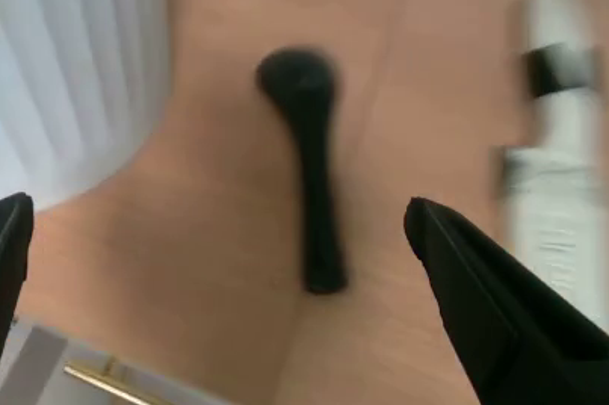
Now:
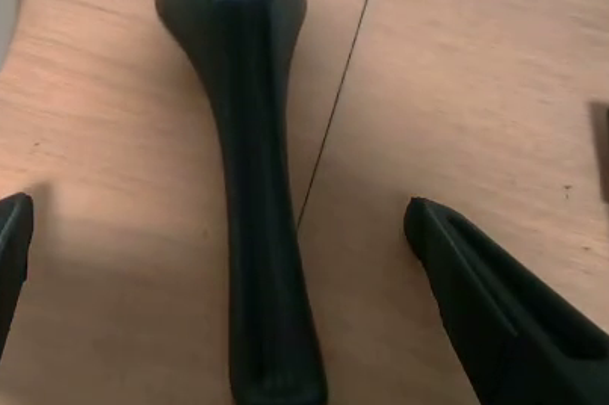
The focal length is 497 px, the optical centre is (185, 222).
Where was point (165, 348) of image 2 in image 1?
[266, 269]
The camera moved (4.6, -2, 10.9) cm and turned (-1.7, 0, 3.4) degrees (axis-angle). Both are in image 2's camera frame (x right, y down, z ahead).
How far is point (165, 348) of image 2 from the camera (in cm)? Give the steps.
In image 1: (266, 269)
Lens distortion: small
With the camera's turn undone = (266, 269) rotated by (1.7, 0, -3.4) degrees = (268, 249)
Shift in x = 268 - 165 = 103 px
Pixels from centre = 268 - 185 = 83 px
Depth = (focal length * move right - pixels from centre * move ahead) / shift = (497 * 4.6 - 83 * 10.9) / 103 = (2286.2 - 904.7) / 103 = 1381.5 / 103 = 13.4 cm
